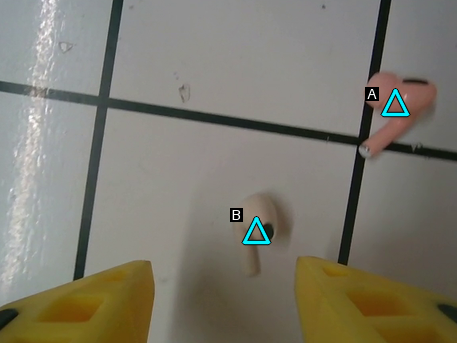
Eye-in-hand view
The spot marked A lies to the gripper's right.
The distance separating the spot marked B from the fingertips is 2.1 cm.
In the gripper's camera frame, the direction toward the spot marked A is up.
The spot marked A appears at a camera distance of 11.1 cm.
